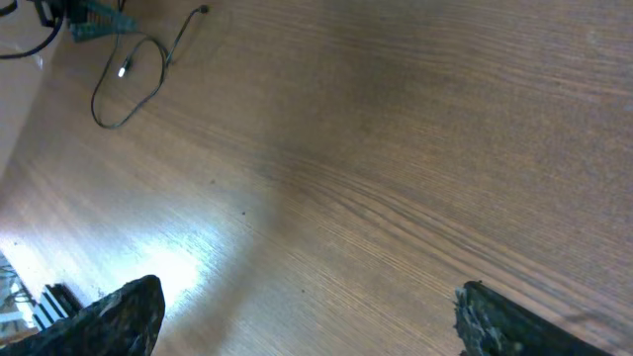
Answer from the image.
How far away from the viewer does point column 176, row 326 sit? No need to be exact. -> 403 millimetres
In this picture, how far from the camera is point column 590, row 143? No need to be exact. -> 249 millimetres
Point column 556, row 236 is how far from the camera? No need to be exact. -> 248 millimetres
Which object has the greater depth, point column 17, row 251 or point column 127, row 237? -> point column 17, row 251
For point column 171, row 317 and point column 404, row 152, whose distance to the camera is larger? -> point column 171, row 317
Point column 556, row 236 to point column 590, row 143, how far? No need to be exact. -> 78 millimetres
